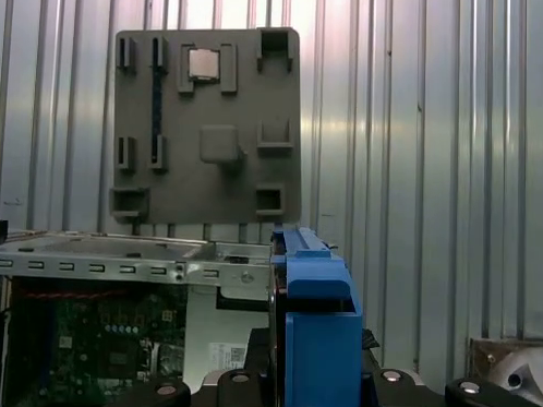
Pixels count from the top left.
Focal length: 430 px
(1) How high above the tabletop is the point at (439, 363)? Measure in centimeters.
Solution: 0.0cm.
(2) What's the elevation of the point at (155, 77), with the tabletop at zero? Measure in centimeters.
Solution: 1.7cm.
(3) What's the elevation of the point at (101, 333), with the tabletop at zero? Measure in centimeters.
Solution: 1.9cm.
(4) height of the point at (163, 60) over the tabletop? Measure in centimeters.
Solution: 2.4cm.
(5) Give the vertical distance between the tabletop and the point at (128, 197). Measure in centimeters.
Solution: 3.0cm.
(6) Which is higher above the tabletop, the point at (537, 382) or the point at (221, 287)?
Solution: The point at (221, 287).
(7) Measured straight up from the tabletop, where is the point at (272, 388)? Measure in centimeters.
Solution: 36.7cm.
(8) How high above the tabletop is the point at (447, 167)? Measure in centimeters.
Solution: 0.0cm.
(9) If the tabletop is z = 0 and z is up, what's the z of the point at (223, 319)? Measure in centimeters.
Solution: 16.0cm.
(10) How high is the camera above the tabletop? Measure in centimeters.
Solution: 49.0cm.
